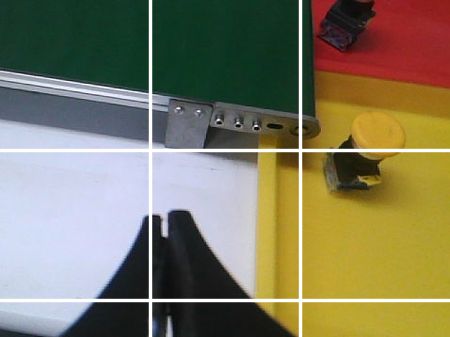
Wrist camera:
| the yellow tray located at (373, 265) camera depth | 35.3cm. |
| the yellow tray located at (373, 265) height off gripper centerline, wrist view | Down by 15.4cm. |
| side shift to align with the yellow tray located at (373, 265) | Right by 15.4cm. |
